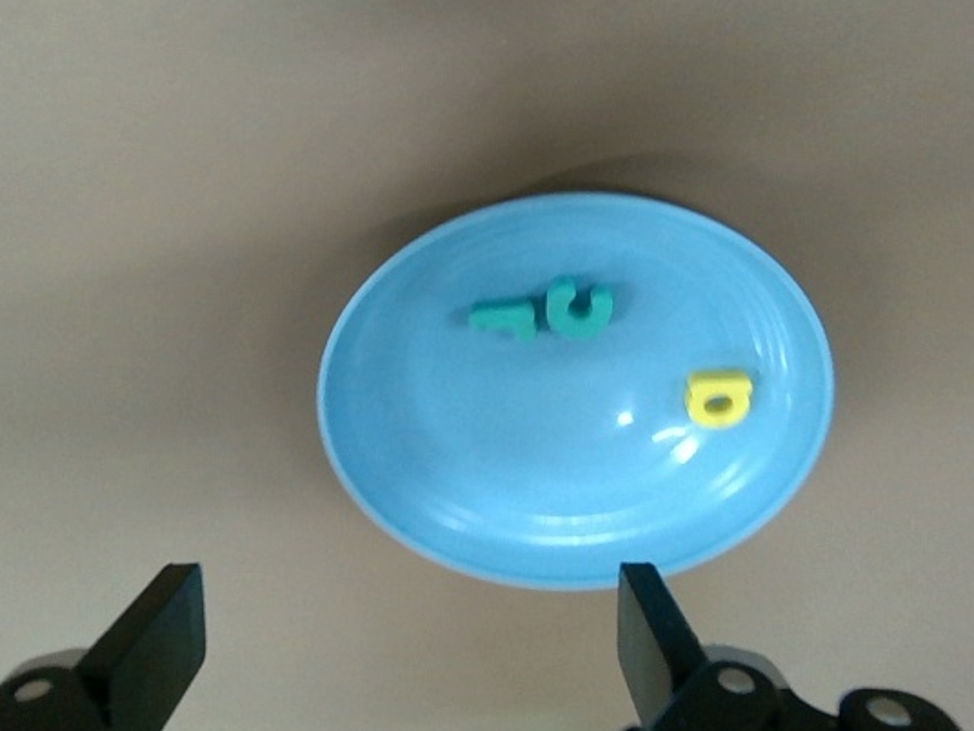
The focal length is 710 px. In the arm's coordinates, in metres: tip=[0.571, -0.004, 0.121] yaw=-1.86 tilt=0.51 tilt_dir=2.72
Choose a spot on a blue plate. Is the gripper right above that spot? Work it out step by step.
Blue plate: pixel (538, 462)
Where the gripper would land: (452, 290)
Gap right in the picture: about 0.037 m
Gap up in the picture: about -0.088 m
Picture right, in the arm's axes = (cos(yaw), sin(yaw)) = (cos(-1.86), sin(-1.86)) = (-0.285, -0.958)
Picture up, in the arm's axes = (-sin(yaw), cos(yaw)) = (0.958, -0.285)
Move = gap right * picture right + gap up * picture up = 0.037 * (-0.285, -0.958) + (-0.088) * (0.958, -0.285) = (-0.095, -0.010) m
New position = tip + move = (0.571, -0.004) + (-0.095, -0.010) = (0.476, -0.014) m
Length of the move = sqrt((-0.095)^2 + (-0.010)^2) = 0.096 m
Lined up (within 0.02 m)? 0.096 >= 0.02, so no
